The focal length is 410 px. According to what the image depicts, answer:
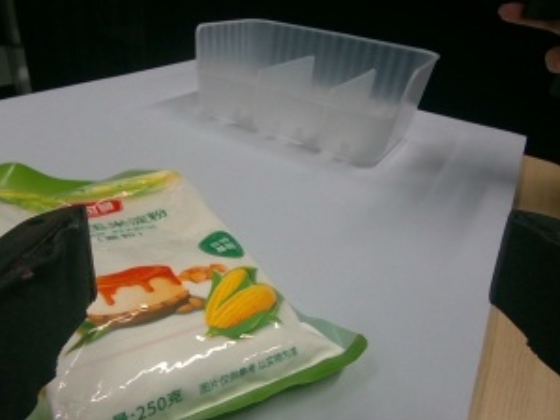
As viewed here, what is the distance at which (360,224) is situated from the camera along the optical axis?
0.31m

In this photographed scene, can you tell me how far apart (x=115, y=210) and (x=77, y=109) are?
0.812ft

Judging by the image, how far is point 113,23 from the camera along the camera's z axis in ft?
5.99

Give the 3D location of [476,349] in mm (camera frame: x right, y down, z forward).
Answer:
(102, 73, 218)

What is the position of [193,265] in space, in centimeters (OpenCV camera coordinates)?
(-4.1, 2.6, 19.1)

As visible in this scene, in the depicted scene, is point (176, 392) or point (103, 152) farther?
point (103, 152)

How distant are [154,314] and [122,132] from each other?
0.29 m

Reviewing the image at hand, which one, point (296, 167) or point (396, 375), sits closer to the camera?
point (396, 375)

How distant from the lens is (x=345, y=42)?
474 mm

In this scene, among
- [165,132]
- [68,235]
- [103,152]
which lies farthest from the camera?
[165,132]

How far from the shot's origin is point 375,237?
295 millimetres

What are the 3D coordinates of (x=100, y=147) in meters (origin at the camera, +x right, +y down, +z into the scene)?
(-0.166, -0.058, 0.364)

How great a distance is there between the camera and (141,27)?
1669 millimetres

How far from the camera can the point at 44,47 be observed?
7.077 feet

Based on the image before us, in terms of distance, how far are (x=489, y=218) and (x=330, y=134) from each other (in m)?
0.15

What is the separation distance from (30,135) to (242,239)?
24.5 cm

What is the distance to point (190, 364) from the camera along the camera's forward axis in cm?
14.9

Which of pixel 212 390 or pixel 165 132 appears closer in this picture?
pixel 212 390

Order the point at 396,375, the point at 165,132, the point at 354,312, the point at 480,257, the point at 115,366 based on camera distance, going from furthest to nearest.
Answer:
the point at 165,132
the point at 480,257
the point at 354,312
the point at 396,375
the point at 115,366

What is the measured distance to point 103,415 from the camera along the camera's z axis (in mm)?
127

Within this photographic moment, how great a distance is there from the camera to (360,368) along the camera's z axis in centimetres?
19.8

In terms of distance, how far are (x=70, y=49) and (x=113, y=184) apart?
247.7 centimetres

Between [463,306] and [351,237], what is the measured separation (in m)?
0.08
